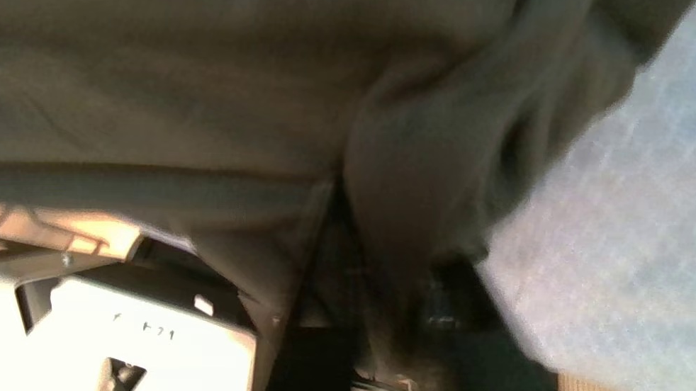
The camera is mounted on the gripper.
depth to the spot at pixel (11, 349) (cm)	40
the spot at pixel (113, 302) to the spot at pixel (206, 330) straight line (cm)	9
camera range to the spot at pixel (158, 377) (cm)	38
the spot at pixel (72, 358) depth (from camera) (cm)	38
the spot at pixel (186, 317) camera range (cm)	37
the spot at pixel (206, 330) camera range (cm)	37
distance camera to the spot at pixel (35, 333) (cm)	38
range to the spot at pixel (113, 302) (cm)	39
